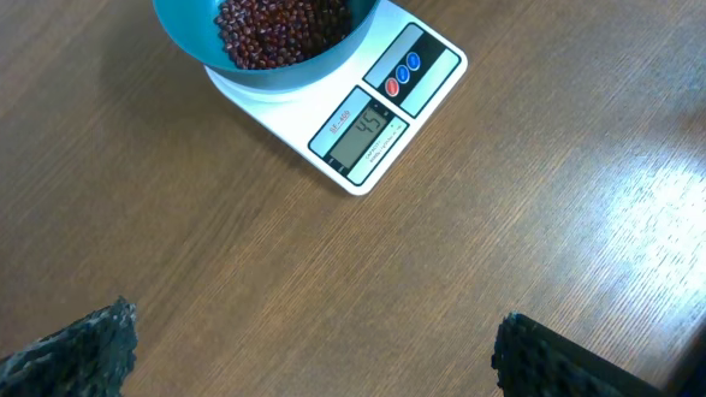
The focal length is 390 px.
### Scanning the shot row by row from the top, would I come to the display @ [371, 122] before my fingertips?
yes

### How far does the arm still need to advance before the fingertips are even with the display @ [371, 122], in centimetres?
24.4 centimetres

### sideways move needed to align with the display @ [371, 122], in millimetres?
right: 40 millimetres

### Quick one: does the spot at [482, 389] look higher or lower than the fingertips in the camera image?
lower

